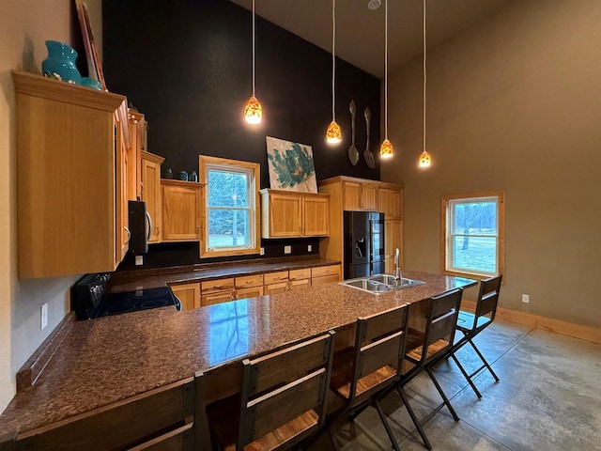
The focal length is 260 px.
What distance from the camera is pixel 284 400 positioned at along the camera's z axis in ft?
3.51

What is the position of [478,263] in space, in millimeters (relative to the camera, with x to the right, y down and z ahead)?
(3040, 650, 4449)

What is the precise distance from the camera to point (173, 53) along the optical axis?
3510 mm

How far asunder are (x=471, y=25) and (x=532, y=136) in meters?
2.24

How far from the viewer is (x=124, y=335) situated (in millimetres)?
1459

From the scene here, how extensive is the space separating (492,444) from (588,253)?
3106 mm

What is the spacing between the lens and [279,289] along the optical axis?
371 centimetres

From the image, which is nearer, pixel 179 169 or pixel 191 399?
pixel 191 399

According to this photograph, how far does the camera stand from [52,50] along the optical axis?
1.20 m

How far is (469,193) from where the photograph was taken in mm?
4449

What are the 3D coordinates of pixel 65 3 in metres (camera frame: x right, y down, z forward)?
(-1.59, -1.50, 1.76)

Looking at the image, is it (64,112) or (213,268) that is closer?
(64,112)

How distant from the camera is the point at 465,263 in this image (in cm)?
463

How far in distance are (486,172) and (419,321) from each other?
317 centimetres

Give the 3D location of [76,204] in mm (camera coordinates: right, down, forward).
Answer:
(-993, -94, 1155)

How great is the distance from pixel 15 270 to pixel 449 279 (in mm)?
3214

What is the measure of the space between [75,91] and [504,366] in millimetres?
4026

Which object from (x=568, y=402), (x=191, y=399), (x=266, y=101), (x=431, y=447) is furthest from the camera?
(x=266, y=101)

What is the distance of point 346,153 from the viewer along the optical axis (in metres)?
5.32

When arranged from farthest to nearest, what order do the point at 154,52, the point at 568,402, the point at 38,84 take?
the point at 154,52
the point at 568,402
the point at 38,84

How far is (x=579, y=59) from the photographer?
345 cm

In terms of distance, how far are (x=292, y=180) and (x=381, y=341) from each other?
334 centimetres
